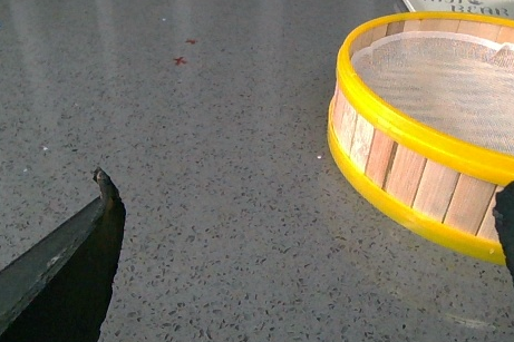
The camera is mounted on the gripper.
* **TCP to the yellow-rimmed wooden steamer basket at (430, 179) along tool axis (m):** 0.109
* **lateral correction for the yellow-rimmed wooden steamer basket at (430, 179):** right
